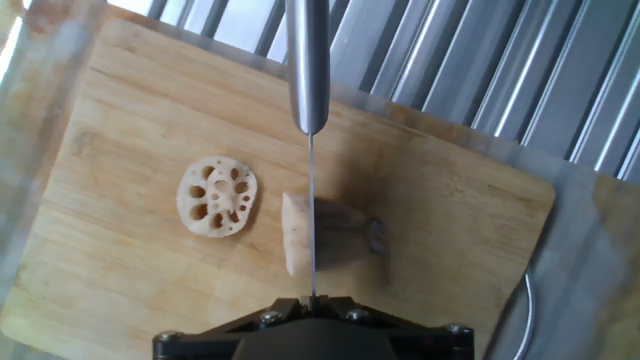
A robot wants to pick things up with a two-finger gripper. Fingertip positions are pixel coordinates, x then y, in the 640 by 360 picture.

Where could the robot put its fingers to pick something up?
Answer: [[196, 144], [243, 246]]

